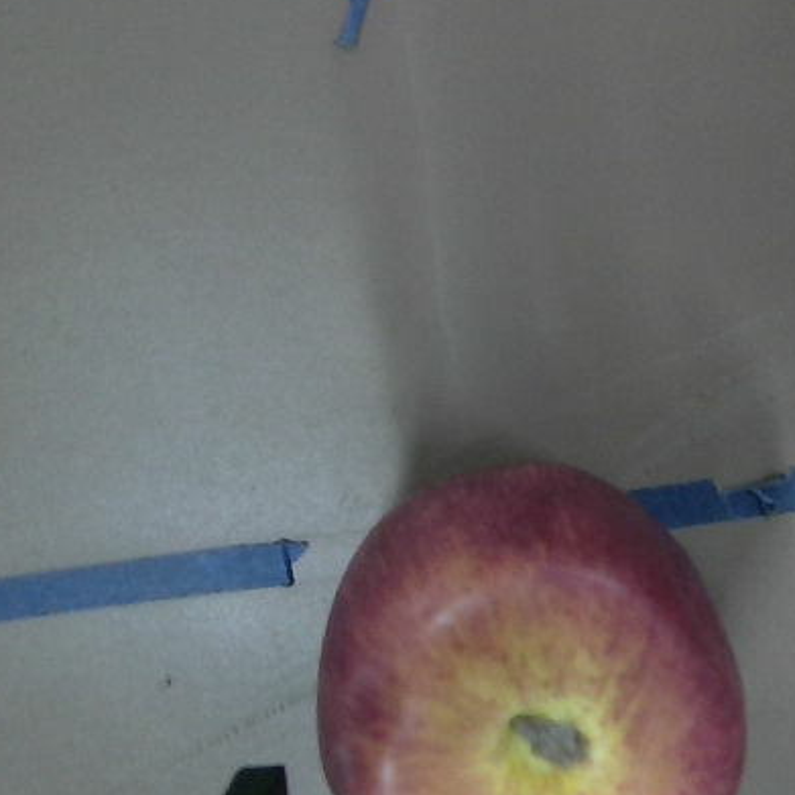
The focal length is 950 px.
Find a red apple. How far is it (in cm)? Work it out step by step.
Pixel: (529, 704)
Edges: (327, 777), (719, 624)
Span in the image = sqrt((719 - 327)**2 + (777 - 624)**2) = 421 px
Physical span ~ 6.5 cm
Distance = focal length * physical span / span in the image = 950 * 6.5 / 421 = 14.7 cm
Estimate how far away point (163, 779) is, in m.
0.214
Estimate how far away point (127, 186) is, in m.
0.184
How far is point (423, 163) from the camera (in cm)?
18.2
